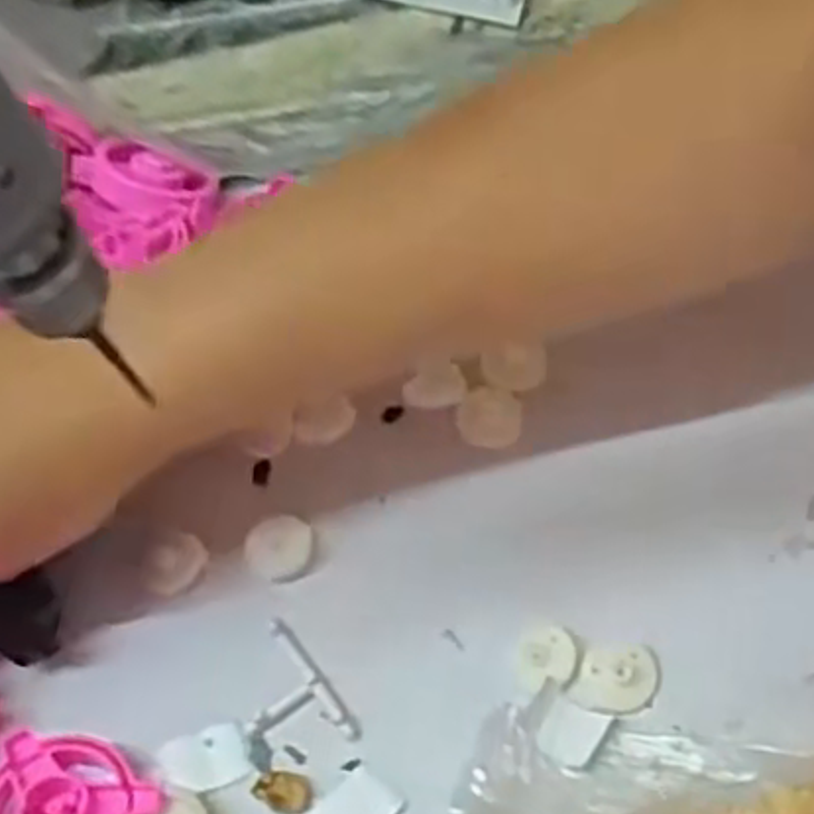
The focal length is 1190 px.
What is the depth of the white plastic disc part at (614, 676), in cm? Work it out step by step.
Endpoints: (569, 688), (658, 688)
True size ~ 2.8 cm
Size in pixels = 658 - 569 = 89 px
Distance from the camera = focal length * true size / size in pixels = 1190 * 2.8 / 89 = 37.4 cm
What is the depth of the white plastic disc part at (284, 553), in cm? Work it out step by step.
Endpoints: (244, 549), (316, 549)
True size ~ 2.5 cm
Size in pixels = 316 - 244 = 72 px
Distance from the camera = focal length * true size / size in pixels = 1190 * 2.5 / 72 = 41.3 cm
